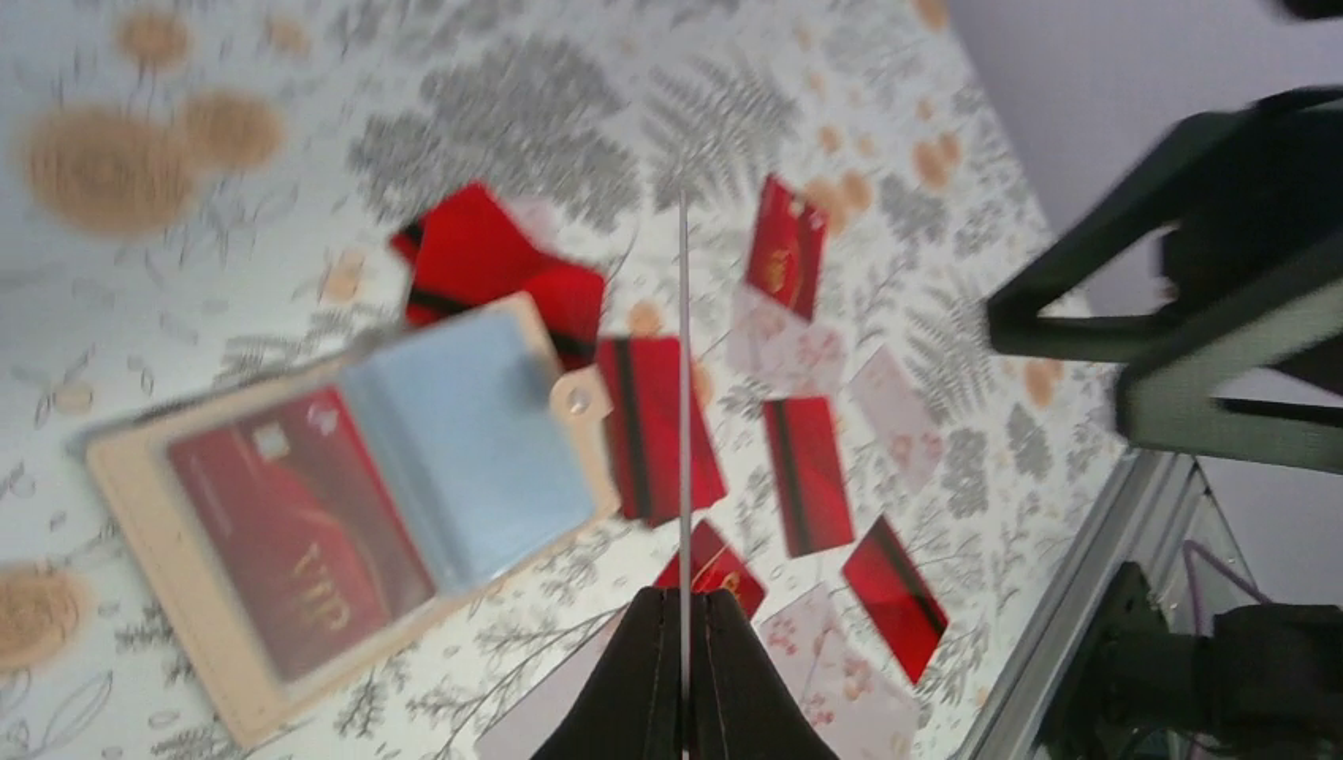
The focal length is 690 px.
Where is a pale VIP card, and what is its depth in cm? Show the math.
Location: (892, 407)
Edge pixels: (865, 364), (932, 472)
Span in the image = √((932 − 865)² + (472 − 364)²) = 127 px
True span ≈ 8.5 cm
Depth = focal length × true span / span in the image = 690 × 8.5 / 127 = 46.2 cm
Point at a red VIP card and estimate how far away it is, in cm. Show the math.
Location: (277, 474)
Edge pixels: (248, 416), (362, 640)
Span in the image = √((362 − 248)² + (640 − 416)²) = 251 px
True span ≈ 8.6 cm
Depth = focal length × true span / span in the image = 690 × 8.6 / 251 = 23.6 cm
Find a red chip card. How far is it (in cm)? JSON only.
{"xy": [719, 570], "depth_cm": 33.3}
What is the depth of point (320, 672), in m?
0.227
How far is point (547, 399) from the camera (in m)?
0.291
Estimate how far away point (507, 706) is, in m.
0.262
